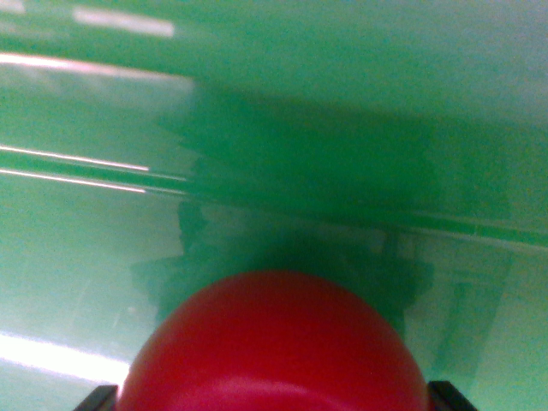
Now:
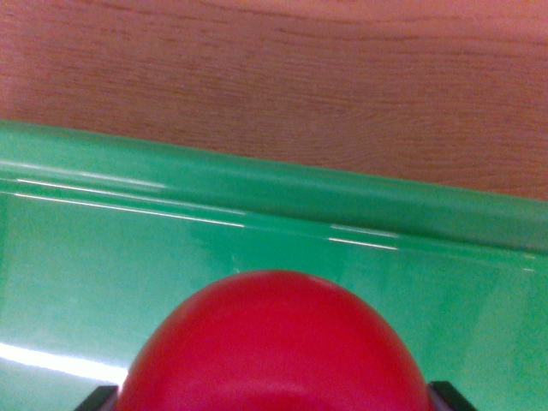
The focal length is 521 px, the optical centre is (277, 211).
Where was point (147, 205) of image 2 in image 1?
[84, 172]
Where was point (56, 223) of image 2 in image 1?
out of view
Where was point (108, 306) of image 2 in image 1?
[26, 329]
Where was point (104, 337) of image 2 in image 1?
[22, 376]
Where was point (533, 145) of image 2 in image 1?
out of view
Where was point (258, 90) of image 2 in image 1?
out of view
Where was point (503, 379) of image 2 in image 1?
out of view
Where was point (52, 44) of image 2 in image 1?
out of view
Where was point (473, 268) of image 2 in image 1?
out of view
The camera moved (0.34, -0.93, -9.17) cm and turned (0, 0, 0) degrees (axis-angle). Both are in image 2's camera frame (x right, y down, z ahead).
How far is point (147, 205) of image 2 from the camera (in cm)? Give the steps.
Same point in image 1: (84, 172)
Lens distortion: small
Corrected for the turn = (84, 172) rotated by (0, 0, 0) degrees = (84, 172)
Parallax in x = 84 - 147 = -63 px
Pixels from centre = 84 - 277 = -193 px
Depth = (focal length * move right - pixels from centre * move ahead) / parallax = (521 * 0.34 - (-193) * (-9.17)) / (-63) = (177.14 - 1769.81) / (-63) = -1592.67 / (-63) = 25.3 cm
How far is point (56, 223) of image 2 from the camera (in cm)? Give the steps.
Same point in image 1: out of view, so can't triangulate
Depth: about 25.7 cm
